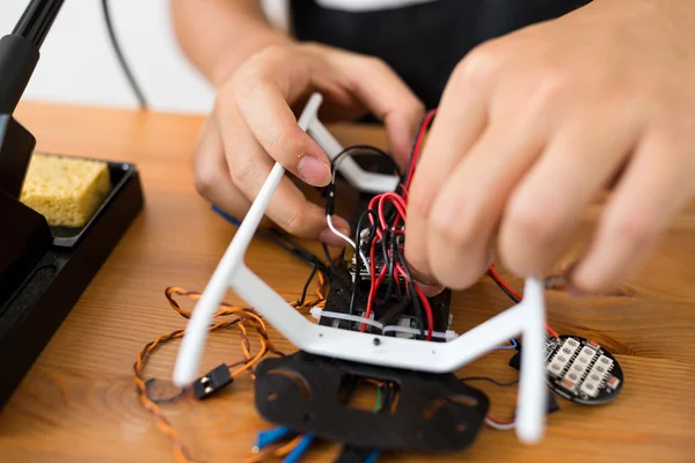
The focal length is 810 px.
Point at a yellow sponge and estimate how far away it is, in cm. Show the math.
Pixel: (65, 188)
Endpoints: (23, 186), (110, 189)
Apparent size = √((110 − 23)² + (189 − 186)²) = 87 px
Real size ≈ 4.3 cm
Depth = focal length × real size ÷ apparent size = 810 × 4.3 ÷ 87 = 40.0 cm
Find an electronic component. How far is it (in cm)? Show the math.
Pixel: (579, 369)
Endpoints: (517, 353), (621, 387)
Apparent size = √((621 − 517)² + (387 − 353)²) = 109 px
Real size ≈ 4.6 cm
Depth = focal length × real size ÷ apparent size = 810 × 4.6 ÷ 109 = 34.2 cm
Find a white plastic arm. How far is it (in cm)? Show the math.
Pixel: (358, 340)
Endpoints: (212, 281), (542, 372)
Apparent size = √((542 − 212)² + (372 − 281)²) = 342 px
Real size ≈ 13.6 cm
Depth = focal length × real size ÷ apparent size = 810 × 13.6 ÷ 342 = 32.2 cm
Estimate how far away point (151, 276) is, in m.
0.40
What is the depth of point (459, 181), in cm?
30.3
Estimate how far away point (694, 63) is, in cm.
31.8
